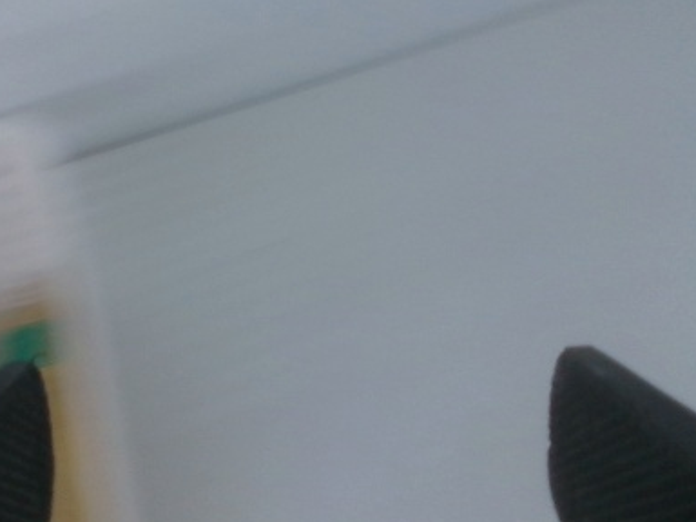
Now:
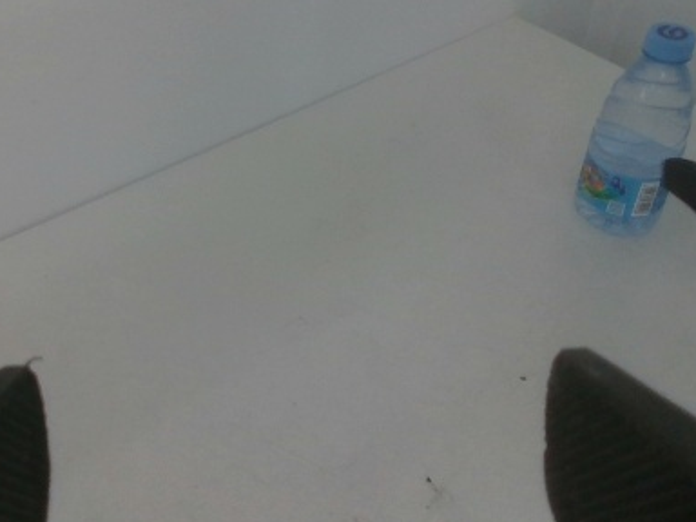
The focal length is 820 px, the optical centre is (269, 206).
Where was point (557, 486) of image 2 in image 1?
on the gripper
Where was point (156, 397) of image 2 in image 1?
[574, 289]
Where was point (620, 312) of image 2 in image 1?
out of view
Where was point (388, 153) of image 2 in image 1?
out of view
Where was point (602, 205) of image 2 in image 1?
out of view
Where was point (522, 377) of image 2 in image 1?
out of view
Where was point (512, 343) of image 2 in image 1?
out of view
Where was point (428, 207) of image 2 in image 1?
out of view
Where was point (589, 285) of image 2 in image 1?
out of view
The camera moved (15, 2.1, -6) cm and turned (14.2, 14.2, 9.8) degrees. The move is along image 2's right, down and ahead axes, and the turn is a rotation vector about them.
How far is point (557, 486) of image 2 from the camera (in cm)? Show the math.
In image 1: it moves with the camera, so can't triangulate
Depth ≈ 11.6 cm
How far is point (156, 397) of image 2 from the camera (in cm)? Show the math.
In image 1: (574, 289)
Lens distortion: small
Without the rotation = (574, 289) rotated by (-14.2, -14.2, -9.8) degrees = (394, 455)
Parallax in x = 394 − 156 = 238 px
Pixels from centre = 394 − 269 = 125 px
Depth = (focal length × move right − pixels from centre × move ahead) / parallax = (820 × 15 − 125 × (-6)) / 238 = (12300 − (-750)) / 238 = 13050 / 238 = 54.8 cm
